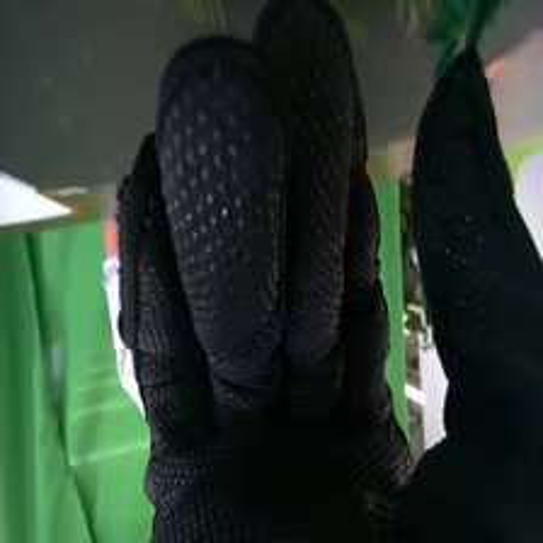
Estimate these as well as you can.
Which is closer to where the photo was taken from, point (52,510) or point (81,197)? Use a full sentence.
Of the two, point (52,510) and point (81,197), the one nearest the camera is point (81,197).
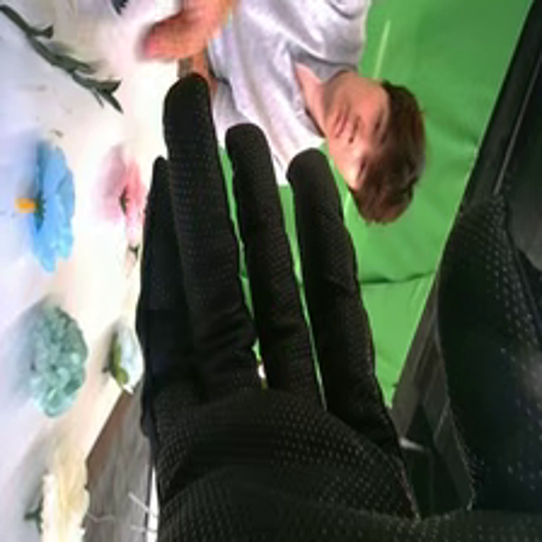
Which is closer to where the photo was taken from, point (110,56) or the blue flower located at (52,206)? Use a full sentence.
Of the two, point (110,56) and the blue flower located at (52,206), the one nearest the camera is the blue flower located at (52,206).
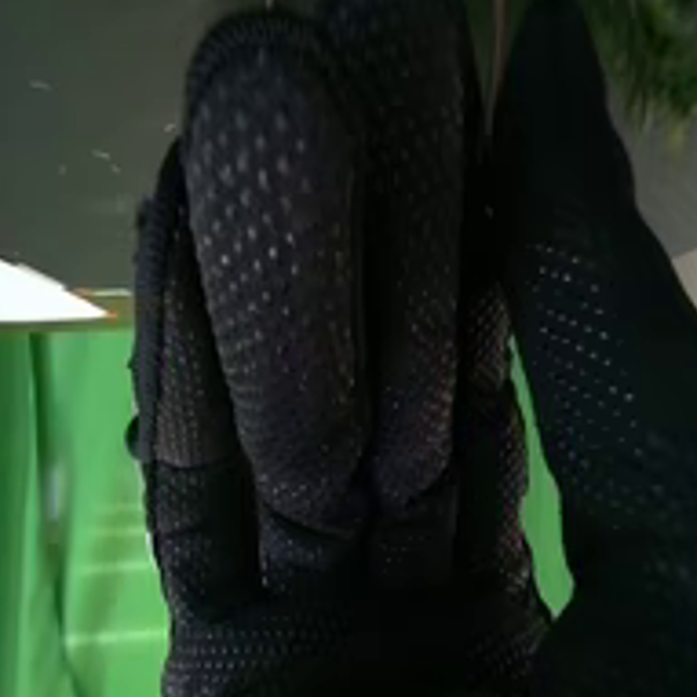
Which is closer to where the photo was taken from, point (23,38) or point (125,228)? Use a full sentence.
Of the two, point (23,38) and point (125,228), the one nearest the camera is point (23,38).
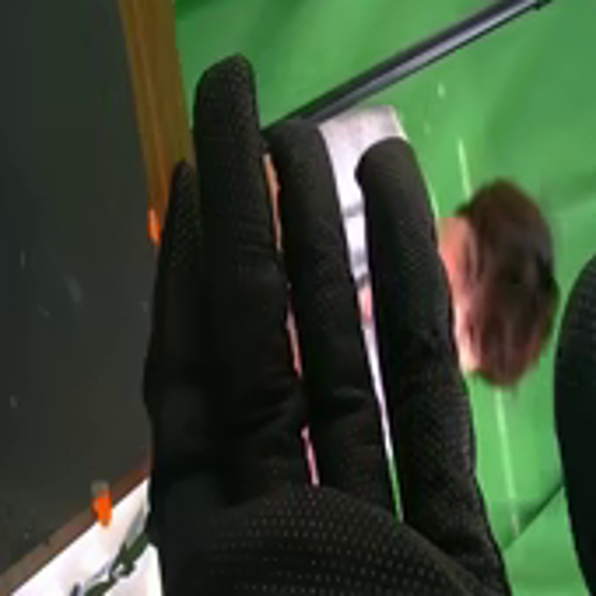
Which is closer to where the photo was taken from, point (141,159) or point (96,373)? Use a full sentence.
Of the two, point (141,159) and point (96,373), the one nearest the camera is point (96,373).
